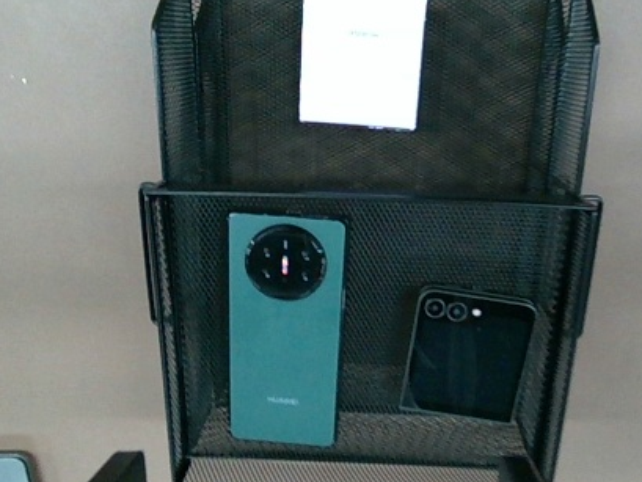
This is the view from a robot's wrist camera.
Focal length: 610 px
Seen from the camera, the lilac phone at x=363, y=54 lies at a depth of 387 millimeters.
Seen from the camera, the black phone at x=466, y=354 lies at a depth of 362 millimeters.
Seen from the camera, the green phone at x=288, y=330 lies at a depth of 367 millimeters.
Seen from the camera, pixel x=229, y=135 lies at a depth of 481 millimeters.
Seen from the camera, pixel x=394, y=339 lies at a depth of 394 millimeters.
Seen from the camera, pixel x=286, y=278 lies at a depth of 357 millimeters.
